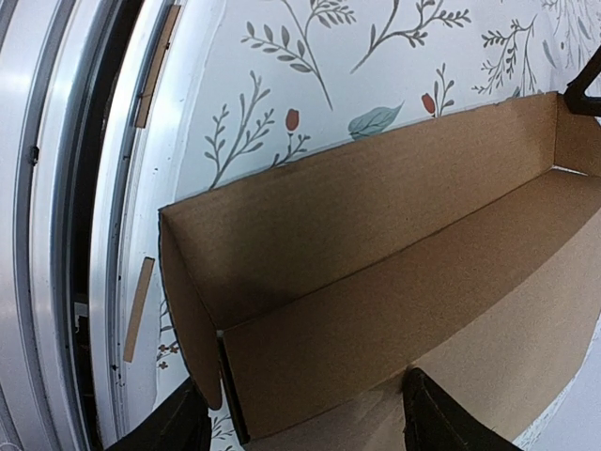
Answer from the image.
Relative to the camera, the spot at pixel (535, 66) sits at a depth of 0.163 meters.
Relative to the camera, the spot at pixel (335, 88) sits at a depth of 0.123 meters.
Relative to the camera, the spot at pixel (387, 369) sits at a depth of 0.092 meters.
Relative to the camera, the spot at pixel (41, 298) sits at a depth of 0.101 meters.
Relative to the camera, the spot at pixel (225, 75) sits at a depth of 0.108 meters.
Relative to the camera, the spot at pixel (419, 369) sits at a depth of 0.088 meters.
